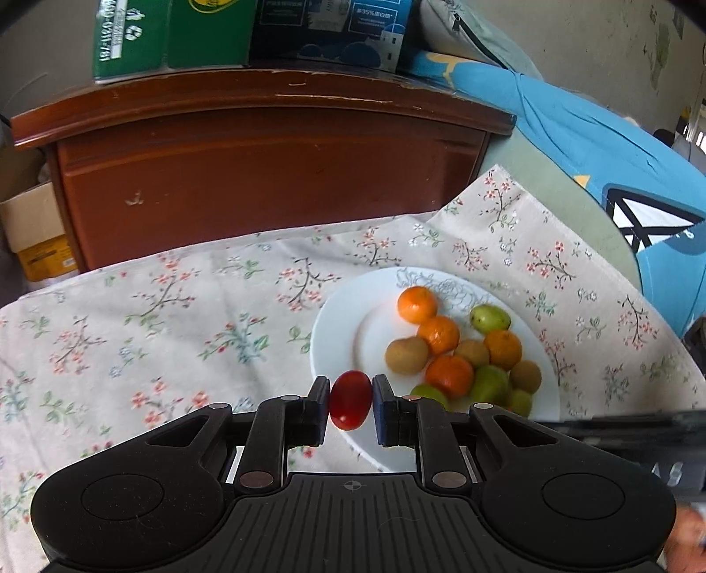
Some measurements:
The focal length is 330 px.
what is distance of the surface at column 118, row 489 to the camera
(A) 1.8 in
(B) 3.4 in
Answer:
A
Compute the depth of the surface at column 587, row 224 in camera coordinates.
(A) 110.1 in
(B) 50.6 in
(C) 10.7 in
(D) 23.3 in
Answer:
C
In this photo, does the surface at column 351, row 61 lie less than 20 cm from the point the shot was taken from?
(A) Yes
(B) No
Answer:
B
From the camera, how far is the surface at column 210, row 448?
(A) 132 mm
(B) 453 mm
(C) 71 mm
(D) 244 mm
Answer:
C
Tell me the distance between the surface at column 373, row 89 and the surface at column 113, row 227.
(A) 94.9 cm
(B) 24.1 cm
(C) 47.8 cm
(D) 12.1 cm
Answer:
B
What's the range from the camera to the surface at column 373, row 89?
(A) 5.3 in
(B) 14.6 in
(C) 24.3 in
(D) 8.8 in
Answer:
D
